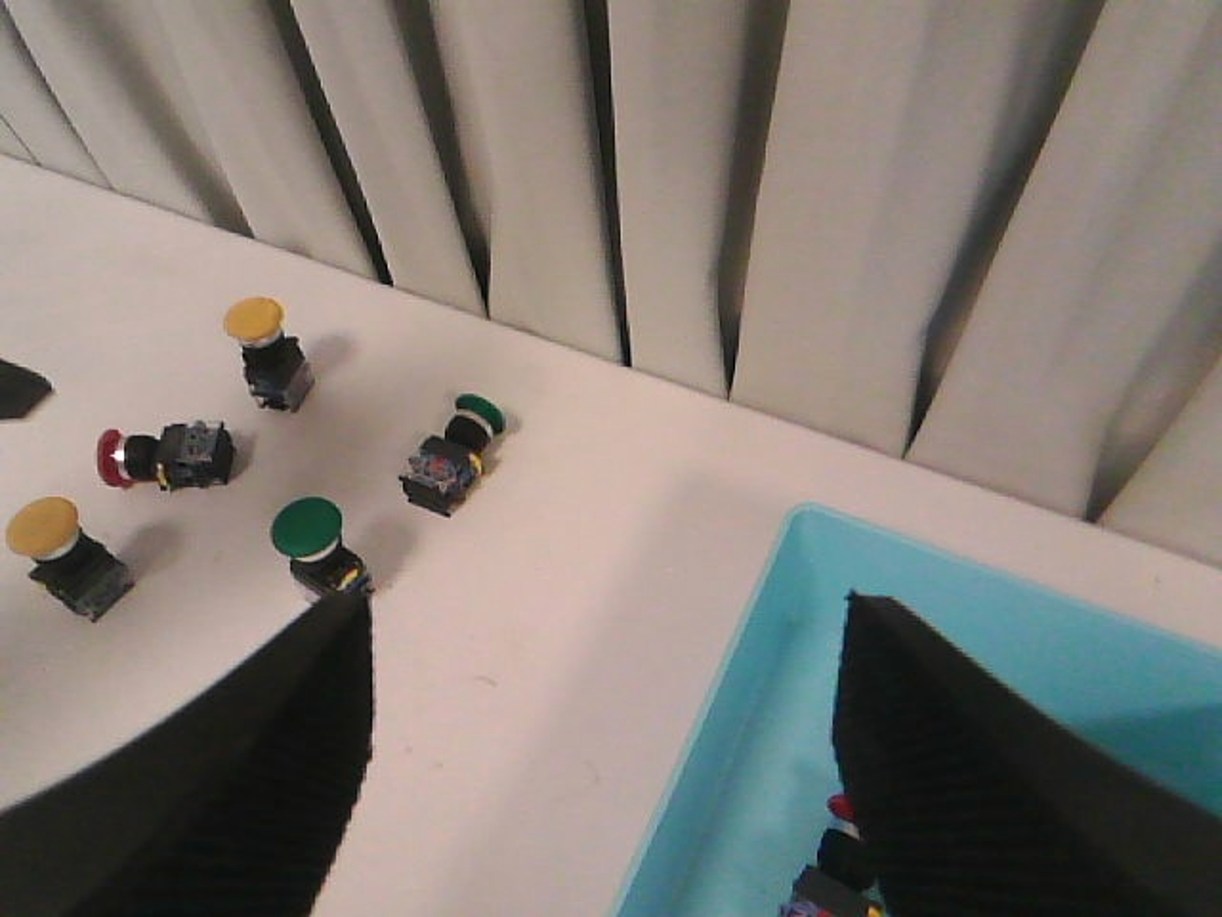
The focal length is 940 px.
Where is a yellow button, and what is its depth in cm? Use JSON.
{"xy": [44, 526], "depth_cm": 52.3}
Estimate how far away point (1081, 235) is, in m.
0.43
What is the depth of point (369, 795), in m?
0.50
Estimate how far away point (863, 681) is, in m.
0.10
